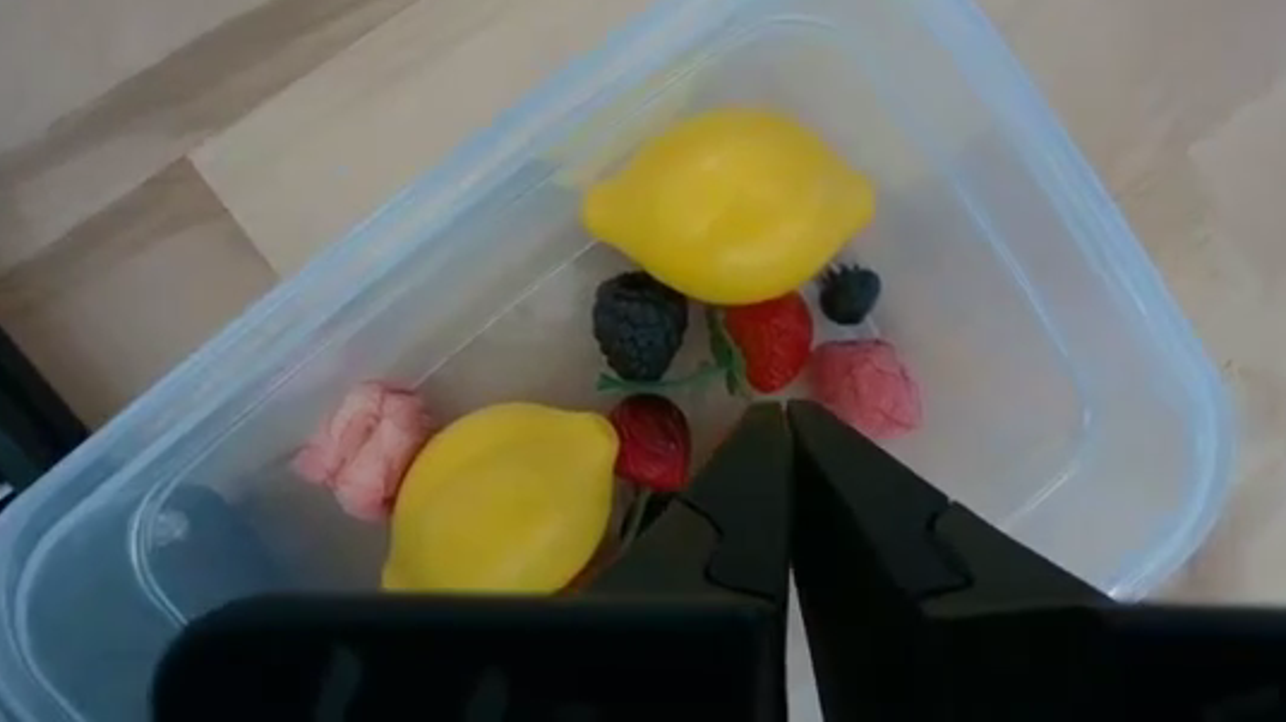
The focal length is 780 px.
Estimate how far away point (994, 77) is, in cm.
12.0
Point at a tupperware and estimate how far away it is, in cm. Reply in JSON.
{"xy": [831, 27], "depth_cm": 20.0}
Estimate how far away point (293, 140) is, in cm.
18.4
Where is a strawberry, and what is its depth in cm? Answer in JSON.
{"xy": [648, 420], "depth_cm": 18.4}
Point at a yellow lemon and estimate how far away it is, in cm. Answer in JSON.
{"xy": [735, 205], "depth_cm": 16.4}
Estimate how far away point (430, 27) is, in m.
0.19
